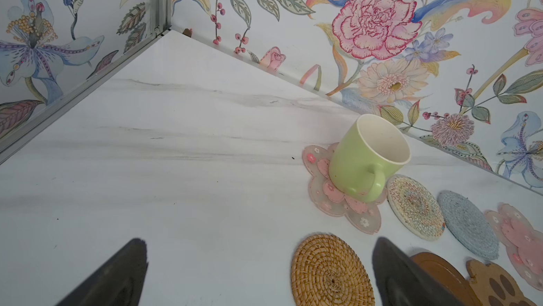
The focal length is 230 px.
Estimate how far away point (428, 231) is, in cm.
36.9
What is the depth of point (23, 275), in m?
0.210
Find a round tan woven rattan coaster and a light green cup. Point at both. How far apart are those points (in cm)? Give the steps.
Round tan woven rattan coaster: at (331, 286), depth: about 27.6 cm
Light green cup: at (373, 152), depth: about 29.6 cm
Difference in the image plane: about 15.7 cm
Depth difference = 29.6 - 27.6 = 2.0 cm
Total distance = sqrt(difference in the image plane^2 + depth difference^2) = sqrt(15.7^2 + 2.0^2) = 15.8 cm
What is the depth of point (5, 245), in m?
0.219
